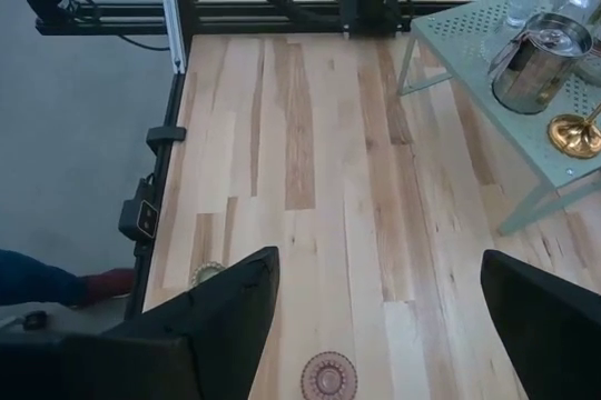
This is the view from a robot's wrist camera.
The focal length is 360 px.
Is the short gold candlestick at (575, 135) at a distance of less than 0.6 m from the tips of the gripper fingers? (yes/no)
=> yes
